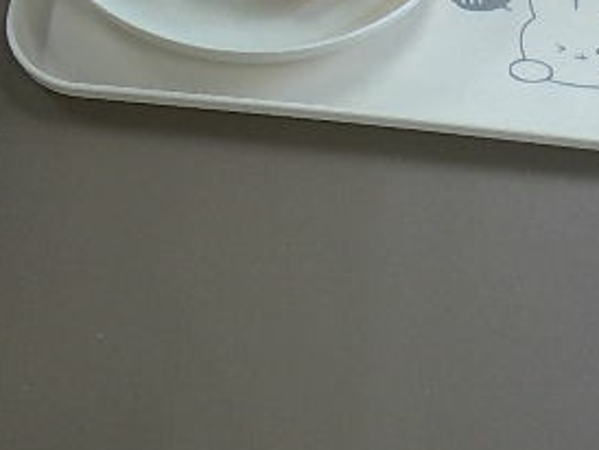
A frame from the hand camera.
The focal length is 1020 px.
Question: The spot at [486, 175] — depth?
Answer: 0.435 metres.

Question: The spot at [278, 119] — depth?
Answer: 0.443 metres.

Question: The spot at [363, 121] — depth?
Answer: 0.437 metres.

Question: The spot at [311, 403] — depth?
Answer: 0.384 metres.

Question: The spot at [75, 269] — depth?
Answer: 0.405 metres.

